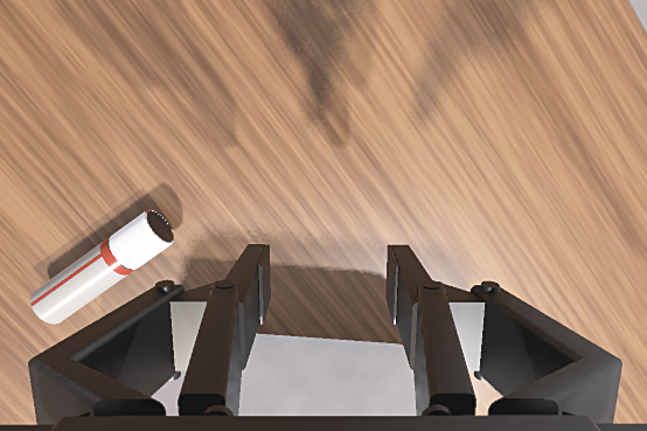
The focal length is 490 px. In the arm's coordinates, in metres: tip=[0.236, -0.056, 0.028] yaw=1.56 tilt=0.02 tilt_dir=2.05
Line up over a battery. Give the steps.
Battery: pixel (102, 268)
Going straight down, the gripper lands at: (325, 220)
Offset right in the image ≈ -0.096 m
Offset up in the image ≈ -0.016 m
Image right, in the arm's axes = (cos(yaw), sin(yaw)) = (cos(1.56), sin(1.56)) = (0.011, 1.000)
Image up, in the arm's axes = (-sin(yaw), cos(yaw)) = (-1.000, 0.011)
Move = offset right × image right + offset up × image up = -0.096 × (0.011, 1.000) + (-0.016) × (-1.000, 0.011) = (0.015, -0.096) m
New position = tip + move = (0.236, -0.056) + (0.015, -0.096) = (0.251, -0.152) m
Distance to move = √(0.015² + (-0.096)²) = 0.097 m
Lined up before the move (within 0.02 m)? 0.097 ≥ 0.02, so no
